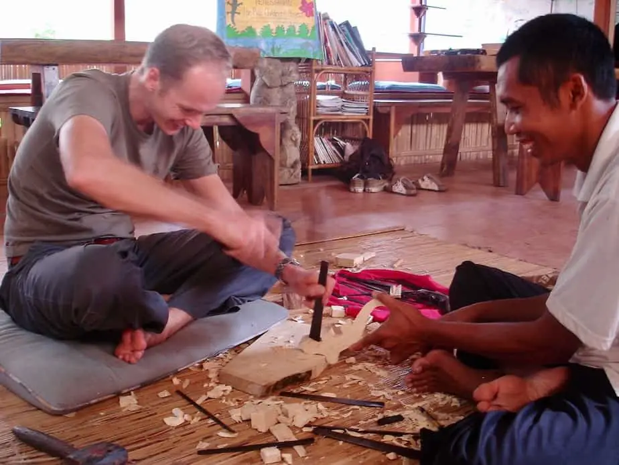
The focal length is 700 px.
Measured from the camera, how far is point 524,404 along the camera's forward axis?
4.61 feet

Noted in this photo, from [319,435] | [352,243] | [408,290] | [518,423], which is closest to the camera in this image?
[518,423]

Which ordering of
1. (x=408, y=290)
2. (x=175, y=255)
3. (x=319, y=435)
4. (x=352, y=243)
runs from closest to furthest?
1. (x=319, y=435)
2. (x=175, y=255)
3. (x=408, y=290)
4. (x=352, y=243)

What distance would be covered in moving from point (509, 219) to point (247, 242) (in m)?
2.77

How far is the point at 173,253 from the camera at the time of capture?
204 cm

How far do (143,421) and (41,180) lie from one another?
692mm

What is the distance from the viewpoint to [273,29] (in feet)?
15.3

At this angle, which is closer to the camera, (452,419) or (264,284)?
(452,419)

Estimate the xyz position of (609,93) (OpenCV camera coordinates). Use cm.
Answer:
(59, -27, 138)

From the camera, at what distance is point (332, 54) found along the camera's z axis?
5273 mm

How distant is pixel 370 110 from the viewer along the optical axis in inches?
213

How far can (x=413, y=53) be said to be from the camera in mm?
7086

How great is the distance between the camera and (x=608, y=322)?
1207mm

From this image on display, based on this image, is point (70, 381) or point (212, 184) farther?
point (212, 184)

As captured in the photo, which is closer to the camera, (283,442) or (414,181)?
(283,442)

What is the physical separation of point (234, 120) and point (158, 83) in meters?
2.11

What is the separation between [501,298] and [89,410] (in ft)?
3.50

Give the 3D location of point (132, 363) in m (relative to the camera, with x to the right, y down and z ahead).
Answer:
(-0.45, 0.33, 1.79)

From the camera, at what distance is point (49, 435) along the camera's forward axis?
149 cm

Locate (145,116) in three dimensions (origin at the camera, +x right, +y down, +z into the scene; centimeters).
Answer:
(-45, -31, 189)

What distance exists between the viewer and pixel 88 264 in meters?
1.70

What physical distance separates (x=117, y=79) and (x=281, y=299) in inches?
39.3

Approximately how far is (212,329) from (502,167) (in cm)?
379
